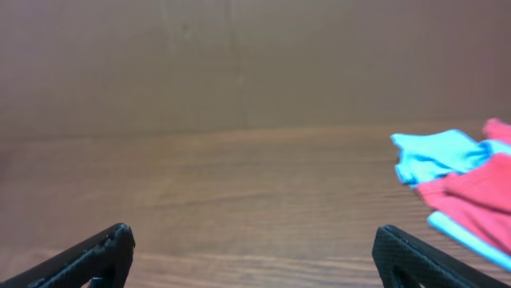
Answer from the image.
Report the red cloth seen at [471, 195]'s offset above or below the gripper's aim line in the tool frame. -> 12.1 cm down.
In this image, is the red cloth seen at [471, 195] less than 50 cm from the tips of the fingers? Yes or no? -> Yes.
